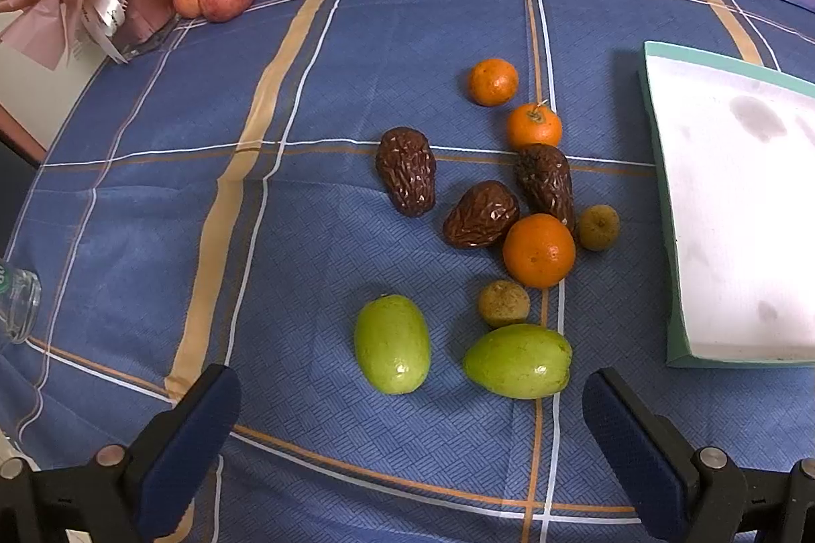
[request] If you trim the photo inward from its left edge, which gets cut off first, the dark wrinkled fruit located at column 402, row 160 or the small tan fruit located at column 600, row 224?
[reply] the dark wrinkled fruit
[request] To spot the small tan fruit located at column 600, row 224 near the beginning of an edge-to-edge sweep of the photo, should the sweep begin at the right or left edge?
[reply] right
